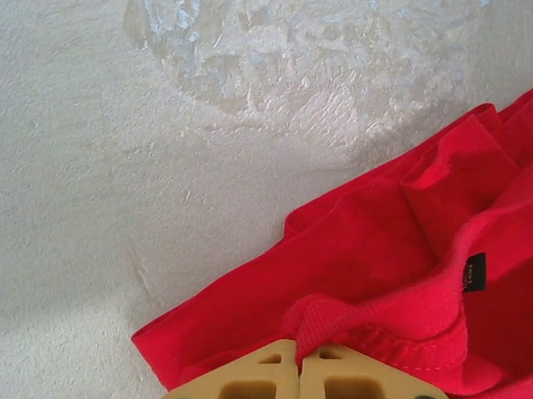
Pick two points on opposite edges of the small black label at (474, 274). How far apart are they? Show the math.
Actual size ≈ 1.3 cm
Opposite edges: (474, 255), (474, 291)
Apparent size = 291 - 255 = 36 px
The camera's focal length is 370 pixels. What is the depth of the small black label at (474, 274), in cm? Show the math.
Depth = focal length · actual size / apparent size = 370 · 1.3 / 36 = 13.4 cm
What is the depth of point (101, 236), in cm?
13.4
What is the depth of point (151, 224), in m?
0.139
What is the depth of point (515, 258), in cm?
15.4
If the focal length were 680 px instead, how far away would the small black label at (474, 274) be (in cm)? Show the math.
Depth = focal length · actual size / apparent size = 680 · 1.3 / 36 = 24.6 cm
